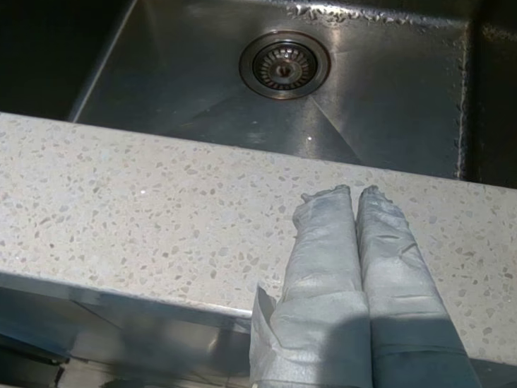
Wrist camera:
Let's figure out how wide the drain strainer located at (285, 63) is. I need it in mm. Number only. 117
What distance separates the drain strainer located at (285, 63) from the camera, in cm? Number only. 60
